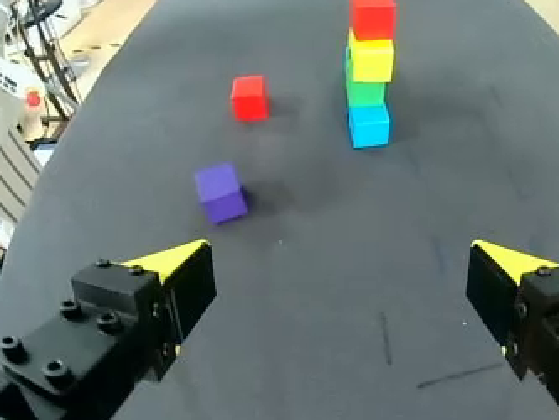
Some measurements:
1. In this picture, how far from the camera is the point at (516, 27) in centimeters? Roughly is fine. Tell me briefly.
Depth: 38 cm.
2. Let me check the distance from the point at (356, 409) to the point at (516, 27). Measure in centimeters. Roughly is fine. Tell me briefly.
That's roughly 52 cm.
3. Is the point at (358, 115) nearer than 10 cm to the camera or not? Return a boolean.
false
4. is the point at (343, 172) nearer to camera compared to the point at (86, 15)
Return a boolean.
true
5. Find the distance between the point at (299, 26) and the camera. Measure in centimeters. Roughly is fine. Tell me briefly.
It's about 43 cm away.
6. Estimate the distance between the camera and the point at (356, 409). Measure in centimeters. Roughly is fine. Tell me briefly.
I'd estimate 19 cm.
